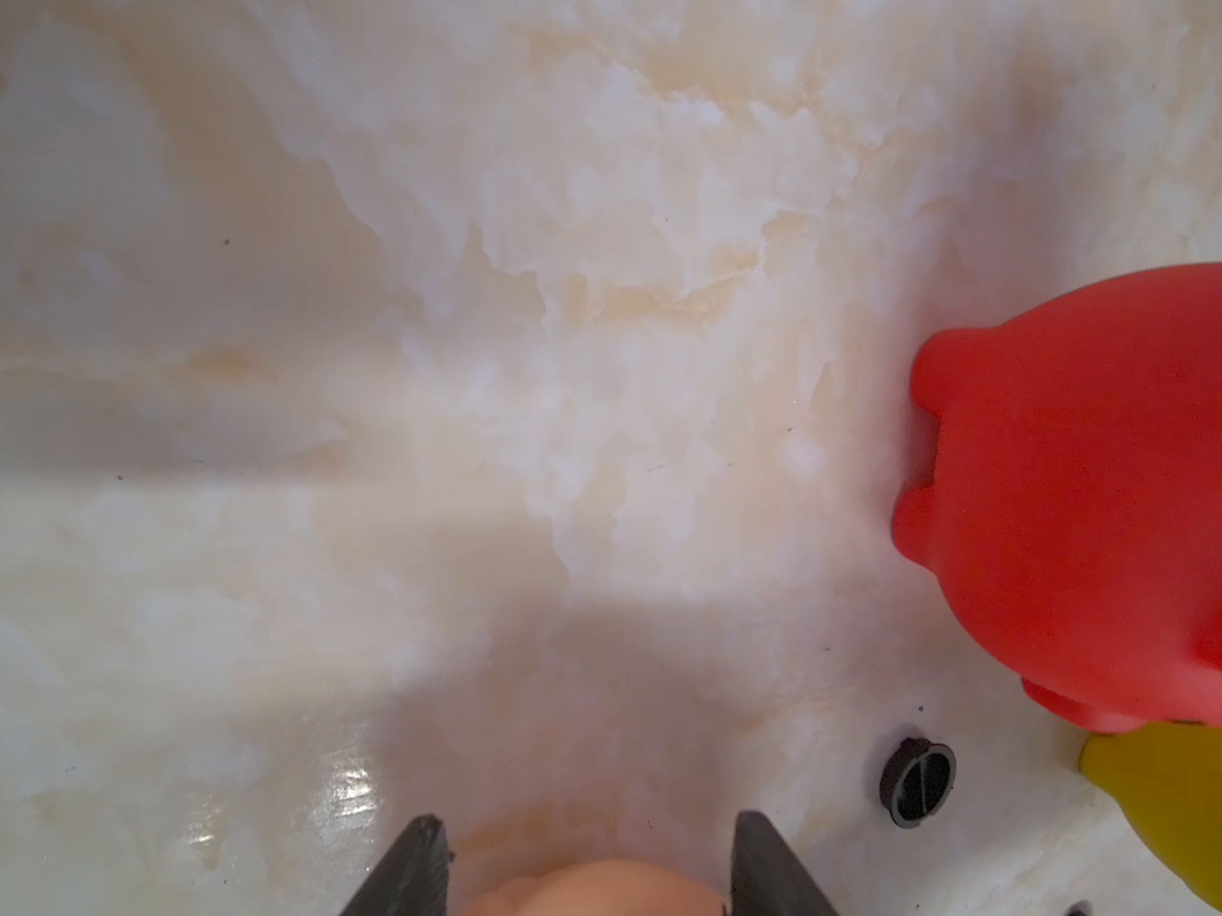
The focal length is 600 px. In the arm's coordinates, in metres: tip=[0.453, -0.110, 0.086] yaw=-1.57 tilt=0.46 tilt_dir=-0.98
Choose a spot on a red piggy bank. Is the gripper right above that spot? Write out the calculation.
Red piggy bank: pixel (1167, 526)
Where the gripper would land: (480, 659)
Gap right in the picture ≈ 0.140 m
Gap up in the picture ≈ 0.038 m
Picture right, in the arm's axes = (cos(yaw), sin(yaw)) = (cos(-1.57), sin(-1.57)) = (0.001, -1.000)
Picture up, in the arm's axes = (-sin(yaw), cos(yaw)) = (1.000, 0.001)
Move = gap right × picture right + gap up × picture up = 0.140 × (0.001, -1.000) + 0.038 × (1.000, 0.001) = (0.038, -0.140) m
New position = tip + move = (0.453, -0.110) + (0.038, -0.140) = (0.491, -0.250) m
Length of the move = √(0.038² + (-0.140)²) = 0.145 m
Lined up (within 0.02 m)? 0.145 ≥ 0.02, so no
